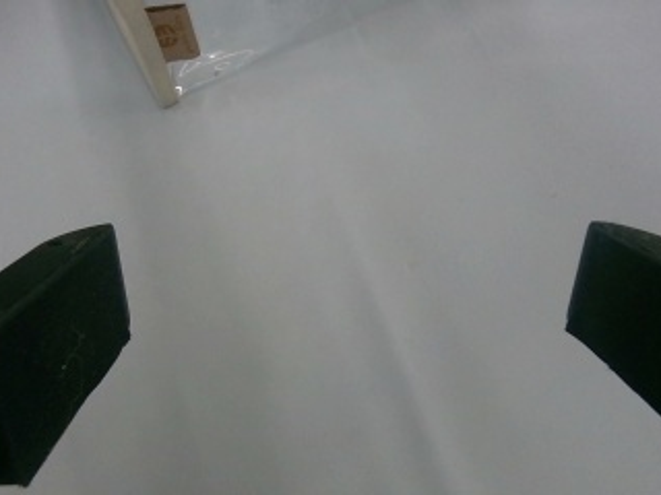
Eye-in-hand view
the surface at [422, 97] camera range ... 24.0 cm
range to the surface at [366, 295] ... 21.2 cm
depth of the surface at [628, 114] ... 23.7 cm
